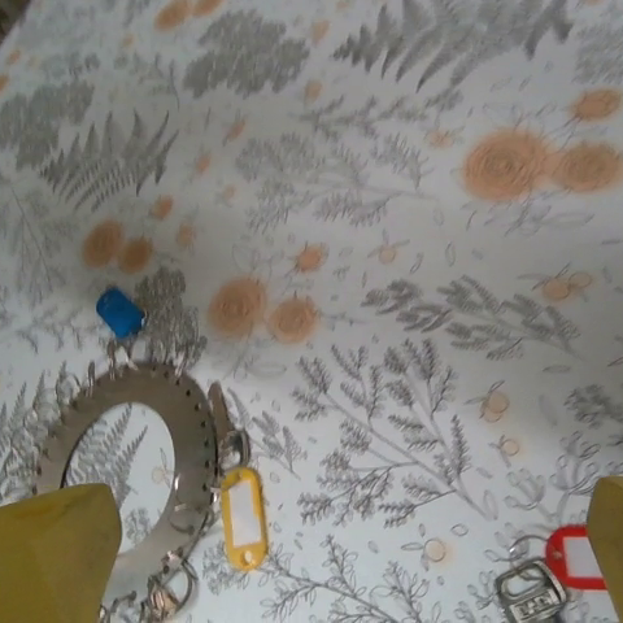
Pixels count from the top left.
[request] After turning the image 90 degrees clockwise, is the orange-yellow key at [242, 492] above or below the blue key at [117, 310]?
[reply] Below.
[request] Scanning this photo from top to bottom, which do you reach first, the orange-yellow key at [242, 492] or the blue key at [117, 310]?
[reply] The blue key.
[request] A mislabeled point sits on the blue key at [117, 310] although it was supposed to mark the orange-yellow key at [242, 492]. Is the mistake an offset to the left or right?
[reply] Left.
